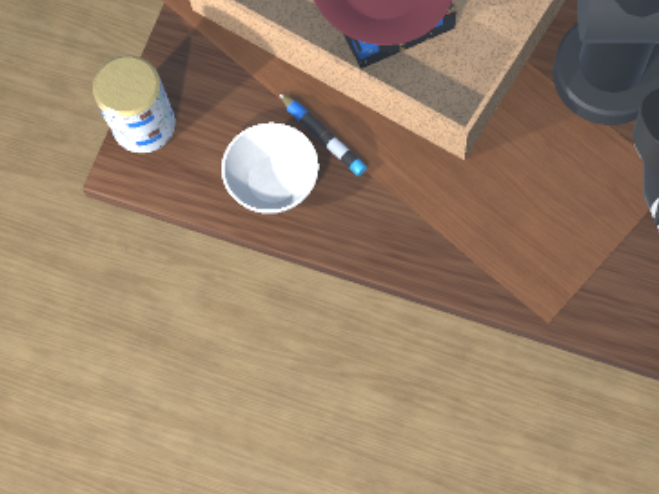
Which has the lower depth value, pixel (376, 71) or pixel (62, 474)?
Pixel (376, 71)
Distance from camera to the can seen at (135, 104): does it exceed 76 centimetres?
Yes
In this picture, how far from the camera is pixel (616, 109)? (in centimetres)
151 centimetres
Of pixel (592, 68) and pixel (131, 229), is the latter farther from the camera?
Yes
Which one is less deep in the scene, pixel (33, 353) or pixel (507, 69)?
Pixel (507, 69)
Tell me how far it is between pixel (592, 68) and the can seen at (135, 104). (in centimetres)
51 centimetres
